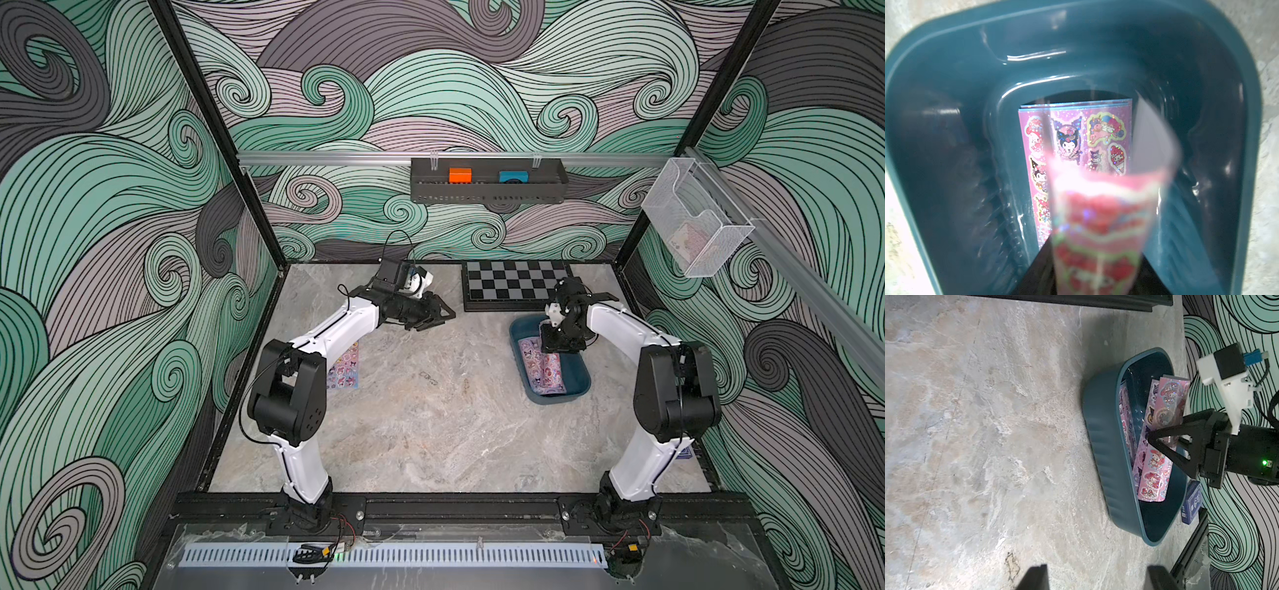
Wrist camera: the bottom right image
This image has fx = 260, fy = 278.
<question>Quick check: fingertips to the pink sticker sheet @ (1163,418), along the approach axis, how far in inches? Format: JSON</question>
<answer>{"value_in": 11.0}</answer>
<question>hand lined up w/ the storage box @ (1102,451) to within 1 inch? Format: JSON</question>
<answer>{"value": false}</answer>
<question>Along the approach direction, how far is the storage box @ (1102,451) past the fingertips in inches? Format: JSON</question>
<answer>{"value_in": 8.6}</answer>
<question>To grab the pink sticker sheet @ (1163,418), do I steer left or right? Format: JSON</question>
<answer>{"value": "right"}</answer>
